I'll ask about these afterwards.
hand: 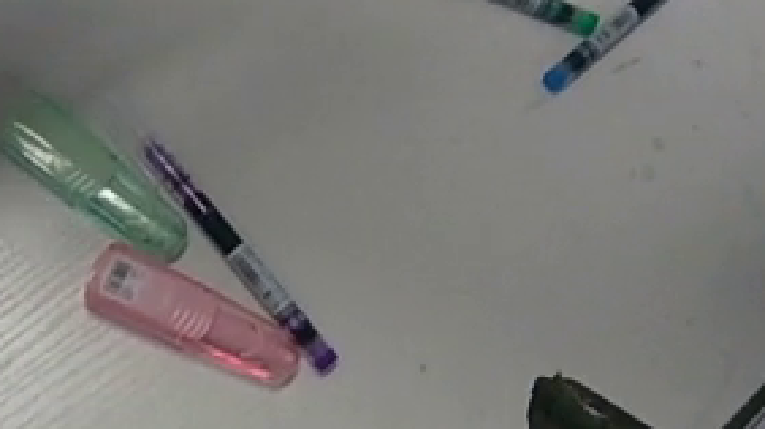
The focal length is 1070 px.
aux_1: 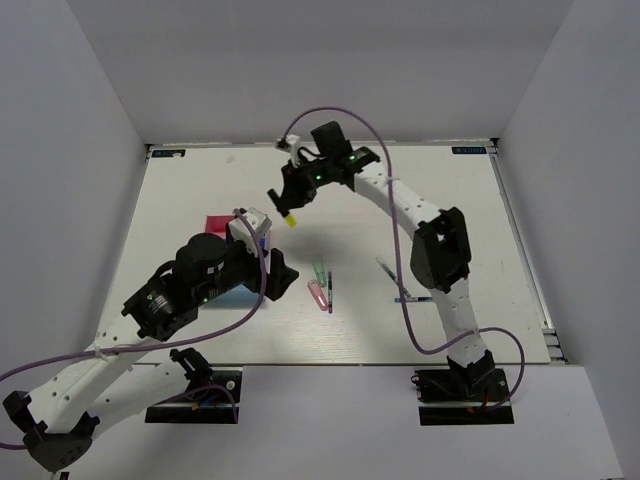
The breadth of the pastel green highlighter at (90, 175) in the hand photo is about 2.8 cm.
